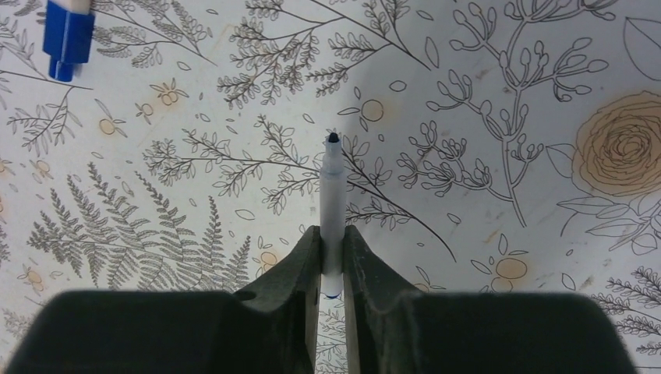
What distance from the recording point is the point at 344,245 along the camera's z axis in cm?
12.9

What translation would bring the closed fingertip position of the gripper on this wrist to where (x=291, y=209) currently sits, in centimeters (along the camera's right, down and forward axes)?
(-2.0, -0.9, 1.5)

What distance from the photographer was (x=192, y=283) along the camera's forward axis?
19.7cm

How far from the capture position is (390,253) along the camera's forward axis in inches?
6.36

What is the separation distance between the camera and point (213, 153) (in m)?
0.162

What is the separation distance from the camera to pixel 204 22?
0.140 metres

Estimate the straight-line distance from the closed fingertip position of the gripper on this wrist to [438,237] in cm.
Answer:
4.9

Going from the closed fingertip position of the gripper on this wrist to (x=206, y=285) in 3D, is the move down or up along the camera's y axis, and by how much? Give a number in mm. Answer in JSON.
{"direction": "down", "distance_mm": 37}

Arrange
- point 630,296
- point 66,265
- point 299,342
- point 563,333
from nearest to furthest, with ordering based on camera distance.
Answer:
point 563,333 → point 299,342 → point 630,296 → point 66,265

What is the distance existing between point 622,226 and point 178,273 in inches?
8.65

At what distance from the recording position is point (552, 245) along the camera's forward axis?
14.3 centimetres

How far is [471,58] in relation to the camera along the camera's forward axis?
0.124 meters

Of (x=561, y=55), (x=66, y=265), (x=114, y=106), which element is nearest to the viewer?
(x=561, y=55)

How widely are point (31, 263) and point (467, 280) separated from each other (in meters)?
0.273

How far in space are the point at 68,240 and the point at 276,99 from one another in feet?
0.551

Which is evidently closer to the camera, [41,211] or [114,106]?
[114,106]

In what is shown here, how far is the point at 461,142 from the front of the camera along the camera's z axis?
0.136m

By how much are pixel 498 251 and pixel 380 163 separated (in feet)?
0.216

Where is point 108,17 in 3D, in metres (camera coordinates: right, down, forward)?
(-0.100, -0.077, 0.149)

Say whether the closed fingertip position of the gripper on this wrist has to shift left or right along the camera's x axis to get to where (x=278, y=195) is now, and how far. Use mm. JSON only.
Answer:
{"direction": "left", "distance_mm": 26}

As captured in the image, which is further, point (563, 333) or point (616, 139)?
point (616, 139)

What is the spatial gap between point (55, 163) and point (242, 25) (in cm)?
13.8

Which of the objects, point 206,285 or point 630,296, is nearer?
point 630,296

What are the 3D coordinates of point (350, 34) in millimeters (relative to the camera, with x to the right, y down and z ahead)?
(6, -61, 130)

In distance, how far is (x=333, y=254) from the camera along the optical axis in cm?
13.7

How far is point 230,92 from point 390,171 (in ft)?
0.258

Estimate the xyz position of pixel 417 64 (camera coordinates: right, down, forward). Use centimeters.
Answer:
(3.2, -4.9, 12.9)
